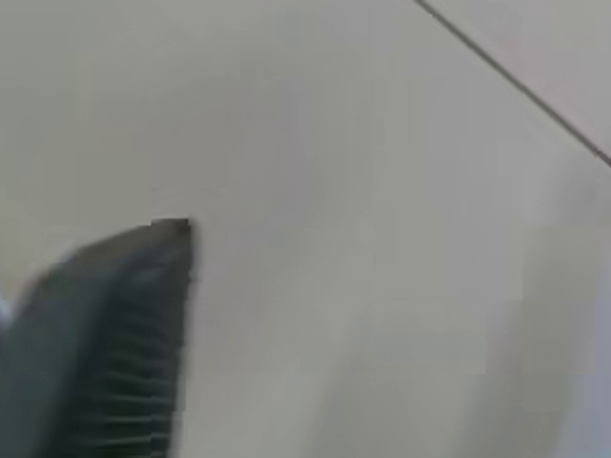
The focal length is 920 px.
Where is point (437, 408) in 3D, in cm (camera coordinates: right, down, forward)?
(2.5, 3.3, 17.3)

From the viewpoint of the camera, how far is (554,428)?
0.176m

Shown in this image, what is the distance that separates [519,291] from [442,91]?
5.0 centimetres

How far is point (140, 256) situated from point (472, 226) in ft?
0.389

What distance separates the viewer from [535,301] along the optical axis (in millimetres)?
189

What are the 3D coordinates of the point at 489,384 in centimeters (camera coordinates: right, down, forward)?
(3.6, 3.0, 17.8)

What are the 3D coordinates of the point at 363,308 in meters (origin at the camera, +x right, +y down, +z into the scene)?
(0.012, 0.015, 0.178)

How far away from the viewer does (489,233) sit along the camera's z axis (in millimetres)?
194

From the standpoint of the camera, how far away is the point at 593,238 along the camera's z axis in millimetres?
200

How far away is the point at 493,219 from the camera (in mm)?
196

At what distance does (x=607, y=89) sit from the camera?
22.2cm

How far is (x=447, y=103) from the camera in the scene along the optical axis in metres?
0.207

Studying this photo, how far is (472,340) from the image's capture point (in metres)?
0.181

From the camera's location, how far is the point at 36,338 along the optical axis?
0.072 m

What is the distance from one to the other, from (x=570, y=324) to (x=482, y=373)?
2.4 cm
